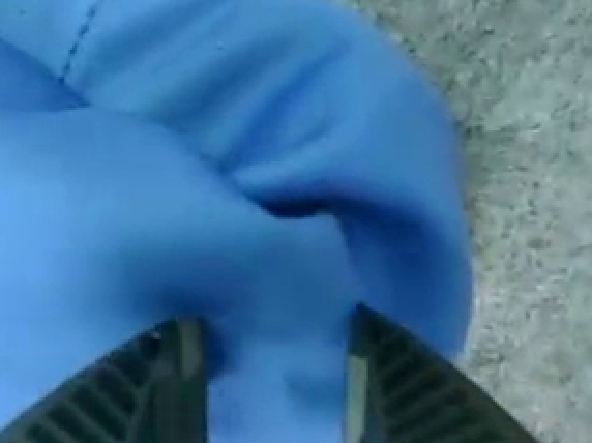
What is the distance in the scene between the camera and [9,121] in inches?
4.81

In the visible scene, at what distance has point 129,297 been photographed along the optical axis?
11.9 cm

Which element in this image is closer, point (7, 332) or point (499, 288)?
point (7, 332)

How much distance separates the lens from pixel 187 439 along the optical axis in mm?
121

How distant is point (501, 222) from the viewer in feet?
0.61

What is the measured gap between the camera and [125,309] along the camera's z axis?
0.392 ft

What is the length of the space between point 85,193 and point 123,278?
0.01m

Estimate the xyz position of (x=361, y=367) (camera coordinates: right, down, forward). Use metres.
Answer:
(0.008, 0.019, 0.122)

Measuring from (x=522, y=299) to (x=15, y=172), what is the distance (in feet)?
0.37

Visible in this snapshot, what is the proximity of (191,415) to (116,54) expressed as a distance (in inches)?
2.12

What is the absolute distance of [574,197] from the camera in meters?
0.18

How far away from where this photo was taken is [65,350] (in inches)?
4.76

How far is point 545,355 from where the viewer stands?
0.20 metres

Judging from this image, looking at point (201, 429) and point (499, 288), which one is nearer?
point (201, 429)

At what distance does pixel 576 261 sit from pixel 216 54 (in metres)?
0.10

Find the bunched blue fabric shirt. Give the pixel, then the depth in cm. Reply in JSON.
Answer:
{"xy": [13, 205], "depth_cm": 11.7}

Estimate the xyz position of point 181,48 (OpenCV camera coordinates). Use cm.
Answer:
(-1.6, -2.4, 13.1)
